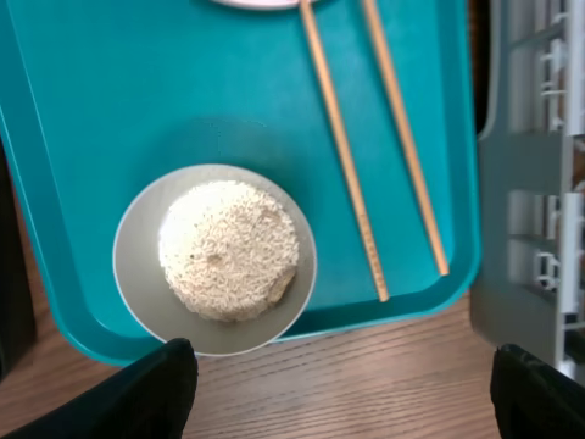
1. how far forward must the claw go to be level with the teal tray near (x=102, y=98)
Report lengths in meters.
0.195 m
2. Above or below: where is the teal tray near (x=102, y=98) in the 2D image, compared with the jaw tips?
above
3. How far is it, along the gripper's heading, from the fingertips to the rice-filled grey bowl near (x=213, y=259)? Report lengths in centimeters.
15.7 cm
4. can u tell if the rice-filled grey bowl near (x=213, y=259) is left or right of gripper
left
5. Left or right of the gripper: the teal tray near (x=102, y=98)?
left
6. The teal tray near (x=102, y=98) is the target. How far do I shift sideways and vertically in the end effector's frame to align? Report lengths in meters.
left: 0.159 m, up: 0.031 m
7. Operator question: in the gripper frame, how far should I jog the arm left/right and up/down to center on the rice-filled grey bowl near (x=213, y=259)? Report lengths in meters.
left: 0.089 m, down: 0.068 m
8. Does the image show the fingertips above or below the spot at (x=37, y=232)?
below
